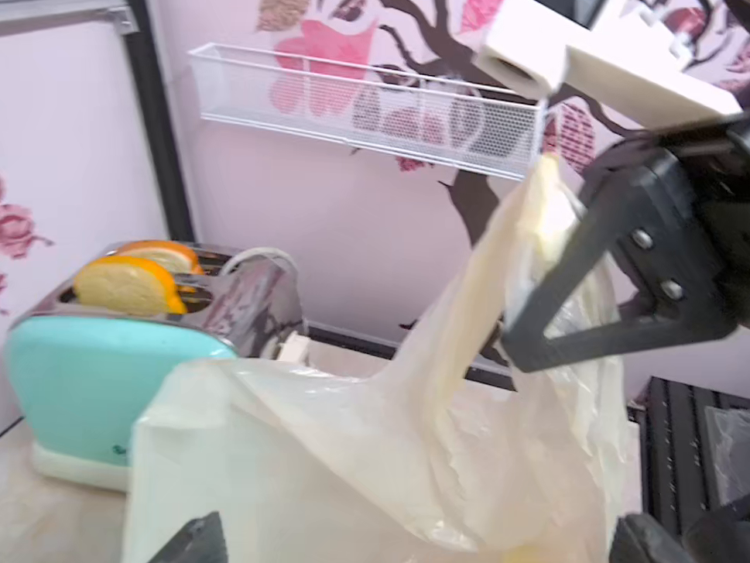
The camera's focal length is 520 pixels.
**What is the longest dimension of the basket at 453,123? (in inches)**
18.3

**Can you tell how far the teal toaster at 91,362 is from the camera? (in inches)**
18.5

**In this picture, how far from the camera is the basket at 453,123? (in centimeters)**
61.9

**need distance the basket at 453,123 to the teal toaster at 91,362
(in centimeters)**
44.1

